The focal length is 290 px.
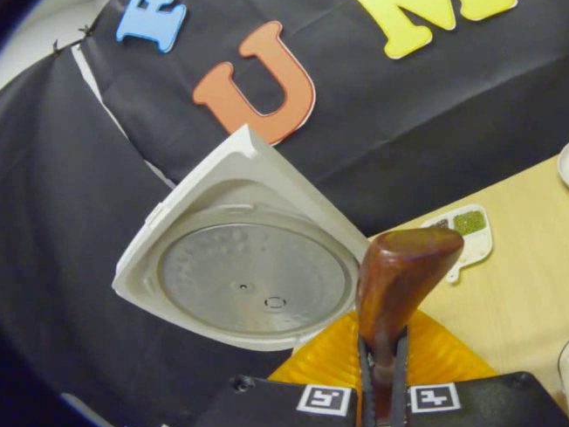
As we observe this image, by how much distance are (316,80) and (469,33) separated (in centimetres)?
38.1

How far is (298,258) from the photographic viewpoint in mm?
215

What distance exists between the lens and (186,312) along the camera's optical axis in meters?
0.241

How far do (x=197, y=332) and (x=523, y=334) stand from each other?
15.63 inches

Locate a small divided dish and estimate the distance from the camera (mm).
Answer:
(467,228), 458 mm

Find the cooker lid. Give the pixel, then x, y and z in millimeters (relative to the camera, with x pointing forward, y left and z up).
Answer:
(244, 272), at (221, 34, -52)

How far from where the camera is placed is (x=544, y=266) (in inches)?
10.94

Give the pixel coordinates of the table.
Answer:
(558,272)

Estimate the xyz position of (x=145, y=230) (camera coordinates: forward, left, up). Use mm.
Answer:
(198, 111, -16)

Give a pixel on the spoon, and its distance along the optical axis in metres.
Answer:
(397, 280), 0.079 metres

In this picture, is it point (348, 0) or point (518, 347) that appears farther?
point (348, 0)

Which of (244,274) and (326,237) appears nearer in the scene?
(326,237)

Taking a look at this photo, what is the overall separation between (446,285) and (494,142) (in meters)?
0.409

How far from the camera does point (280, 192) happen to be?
0.169 meters

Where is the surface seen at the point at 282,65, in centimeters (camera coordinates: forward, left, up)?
(60.2, 3.3, 40.3)

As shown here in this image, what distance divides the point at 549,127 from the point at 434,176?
341 millimetres

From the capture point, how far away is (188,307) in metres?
0.239

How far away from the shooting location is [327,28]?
1.690 feet

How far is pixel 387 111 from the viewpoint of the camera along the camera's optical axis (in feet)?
1.881

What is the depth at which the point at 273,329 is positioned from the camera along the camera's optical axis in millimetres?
280

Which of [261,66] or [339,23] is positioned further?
[261,66]
